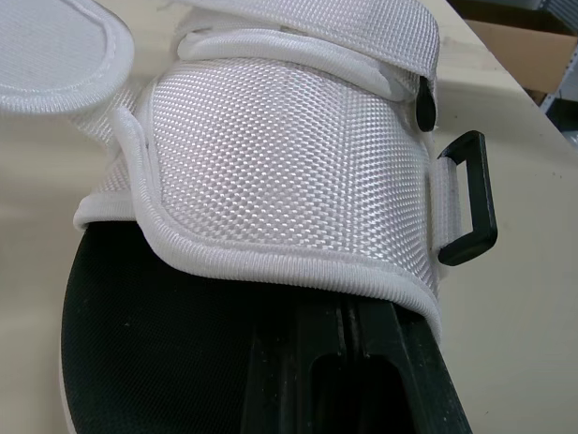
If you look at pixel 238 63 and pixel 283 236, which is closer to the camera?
pixel 283 236

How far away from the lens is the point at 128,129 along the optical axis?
0.08 m

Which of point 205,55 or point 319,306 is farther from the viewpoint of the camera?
point 205,55

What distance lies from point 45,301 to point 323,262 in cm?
8.8

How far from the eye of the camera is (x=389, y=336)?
0.06 metres

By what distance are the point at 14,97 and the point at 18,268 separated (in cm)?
5.7

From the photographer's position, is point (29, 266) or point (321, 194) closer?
point (321, 194)

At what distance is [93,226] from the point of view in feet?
0.34

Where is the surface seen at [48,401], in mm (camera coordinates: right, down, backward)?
(-57, 43, -87)

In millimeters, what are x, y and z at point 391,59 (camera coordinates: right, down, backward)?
(25, -39, -91)

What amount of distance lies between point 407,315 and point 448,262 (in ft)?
0.09

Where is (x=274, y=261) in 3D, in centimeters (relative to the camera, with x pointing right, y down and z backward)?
(-0.2, 0.7, -6.1)

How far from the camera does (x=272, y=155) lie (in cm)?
7.1

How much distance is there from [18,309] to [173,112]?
0.233ft

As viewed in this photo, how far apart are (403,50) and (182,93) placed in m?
0.06

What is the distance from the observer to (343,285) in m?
0.06

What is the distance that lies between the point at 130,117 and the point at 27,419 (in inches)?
2.84

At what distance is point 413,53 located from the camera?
9.4 centimetres

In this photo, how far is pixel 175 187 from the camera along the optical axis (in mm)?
71

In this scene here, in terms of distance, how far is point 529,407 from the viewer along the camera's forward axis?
0.10 meters

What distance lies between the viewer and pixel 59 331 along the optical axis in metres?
0.10
